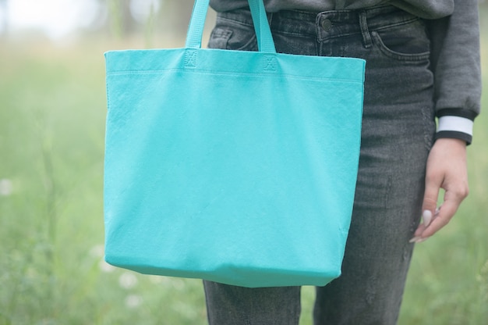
Please work out how wide the jeans belt loop near (365, 30) is.
1.1 cm.

Depth to the jeans belt loop near (365, 30), please.
Options: 113.7 cm | 60.1 cm | 31.8 cm | 16.8 cm
113.7 cm

What length does the stitched seam on bag near (231, 73) have?
Options: 35.3 cm | 18.9 cm | 65.8 cm
35.3 cm

Give me a length estimate for the jeans belt loop near (365, 30).
Options: 1.7 cm | 10.3 cm | 3.1 cm | 5.7 cm
5.7 cm

